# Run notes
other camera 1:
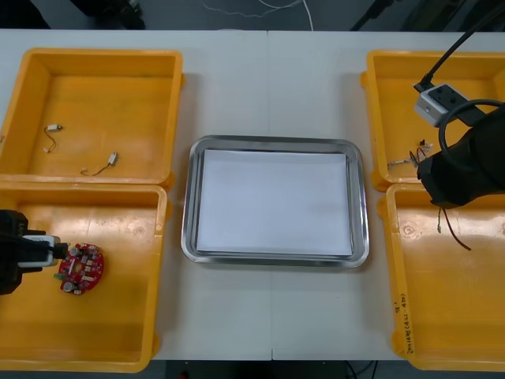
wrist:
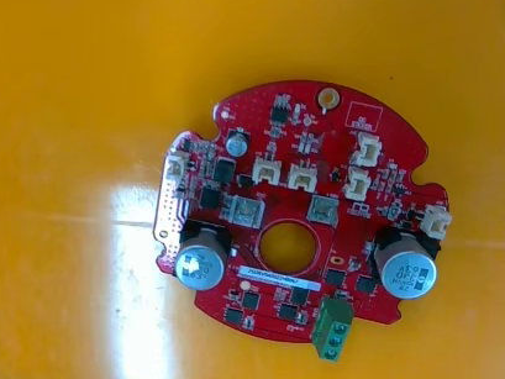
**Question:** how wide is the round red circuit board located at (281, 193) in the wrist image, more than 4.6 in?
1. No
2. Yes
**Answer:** 1.

